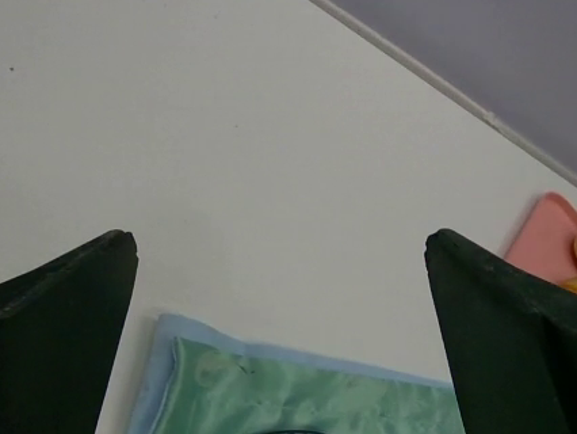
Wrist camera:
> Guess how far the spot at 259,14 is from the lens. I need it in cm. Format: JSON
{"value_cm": 50.9}
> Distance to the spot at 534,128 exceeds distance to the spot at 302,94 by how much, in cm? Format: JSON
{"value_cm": 17.4}
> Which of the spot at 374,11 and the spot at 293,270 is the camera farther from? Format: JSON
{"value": "spot at 374,11"}
